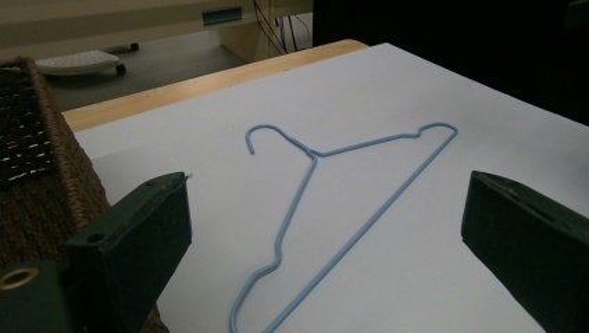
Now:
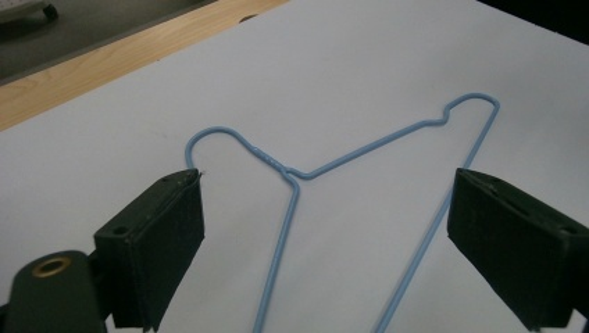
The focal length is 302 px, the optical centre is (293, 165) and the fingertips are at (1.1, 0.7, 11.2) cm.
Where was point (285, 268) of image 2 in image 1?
[302, 204]
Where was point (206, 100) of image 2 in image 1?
[259, 110]
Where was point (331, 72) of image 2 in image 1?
[343, 102]
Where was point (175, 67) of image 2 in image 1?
[240, 91]
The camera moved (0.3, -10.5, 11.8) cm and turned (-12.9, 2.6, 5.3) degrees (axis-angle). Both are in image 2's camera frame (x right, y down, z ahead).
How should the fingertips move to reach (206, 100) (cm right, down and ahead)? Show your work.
Match in image 1: (259, 110)
Lens distortion: small
With the camera's turn undone = (259, 110) rotated by (12.9, -2.6, -5.3) degrees = (233, 39)
Shift in y = 39 - 100 = -61 px
Pixels from centre = 39 - 165 = -126 px
Depth = (focal length · move down - pixels from centre · move ahead) / shift = (302 · (-10.5) - (-126) · 11.8) / (-61) = (-3171 - (-1486.8)) / (-61) = -1684.2 / (-61) = 27.6 cm
Right of the camera = (x - centre x) · depth / focal length = (206 - 293) · 27.6 / 302 = -8.0 cm
Down from the camera = (y - centre y) · depth / focal length = (100 - 165) · 27.6 / 302 = -5.9 cm
From the fingertips = (right, down, depth) - fingertips = (-8.0, -5.9, 27.6) - (1.1, 0.7, 11.2) = (-9.1, -6.6, 16.4) cm
Between the fingers? no
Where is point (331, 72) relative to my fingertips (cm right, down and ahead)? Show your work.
Match in image 1: (343, 102)
Lens distortion: small
With the camera's turn undone = (343, 102) rotated by (12.9, -2.6, -5.3) degrees = (323, 23)
Shift in y = 23 - 72 = -49 px
Pixels from centre = 23 - 165 = -142 px
Depth = (focal length · move down - pixels from centre · move ahead) / shift = (302 · (-10.5) - (-142) · 11.8) / (-49) = (-3171 - (-1675.6)) / (-49) = -1495.4 / (-49) = 30.5 cm
Right of the camera = (x - centre x) · depth / focal length = (331 - 293) · 30.5 / 302 = 3.8 cm
Down from the camera = (y - centre y) · depth / focal length = (72 - 165) · 30.5 / 302 = -9.4 cm
From the fingertips = (right, down, depth) - fingertips = (3.8, -9.4, 30.5) - (1.1, 0.7, 11.2) = (2.7, -10.1, 19.3) cm
Between the fingers? no
